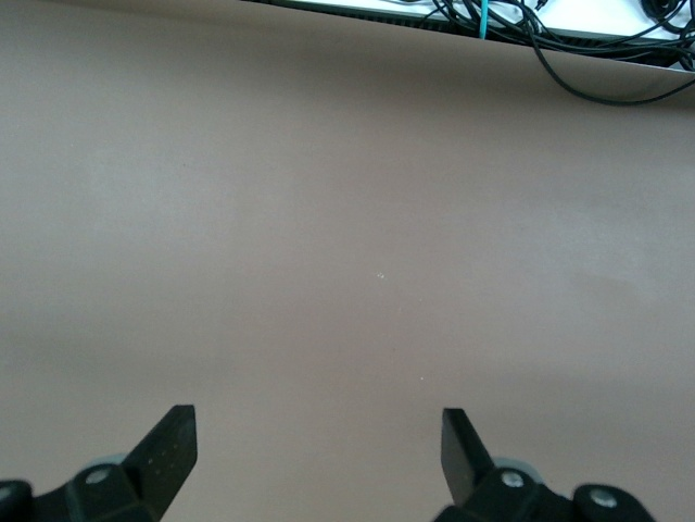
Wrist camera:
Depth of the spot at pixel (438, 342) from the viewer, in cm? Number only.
56.1
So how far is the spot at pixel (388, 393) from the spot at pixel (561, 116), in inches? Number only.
17.3
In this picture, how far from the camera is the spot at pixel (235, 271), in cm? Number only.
56.4
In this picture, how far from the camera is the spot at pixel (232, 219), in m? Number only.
0.565
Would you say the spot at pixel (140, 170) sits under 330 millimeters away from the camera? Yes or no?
No
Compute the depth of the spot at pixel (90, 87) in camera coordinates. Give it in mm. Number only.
568
